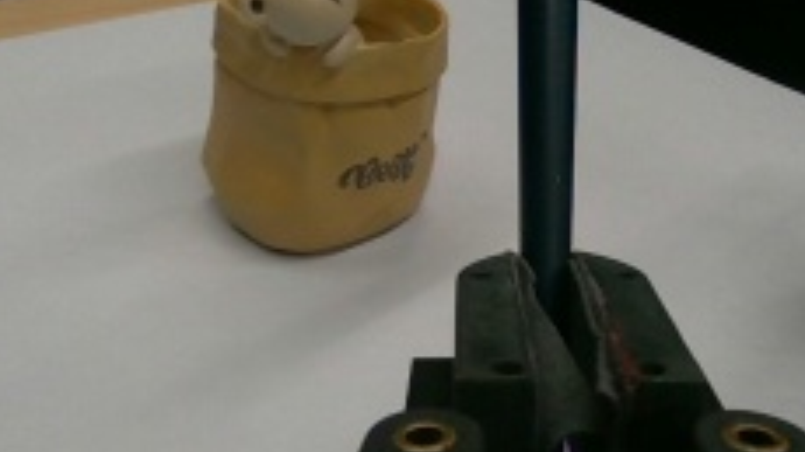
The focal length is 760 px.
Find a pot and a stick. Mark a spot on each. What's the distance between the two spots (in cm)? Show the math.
Pot: at (327, 110), depth ~ 23.9 cm
Stick: at (551, 75), depth ~ 8.5 cm
Difference in the image plane ~ 6.2 cm
Depth difference = 23.9 - 8.5 = 15.4 cm
Total distance = sqrt(difference in the image plane**2 + depth difference**2) = sqrt(6.2**2 + 15.4**2) = 16.6 cm
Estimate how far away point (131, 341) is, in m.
0.23
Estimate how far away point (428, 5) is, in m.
0.27
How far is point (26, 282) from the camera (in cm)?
24.1
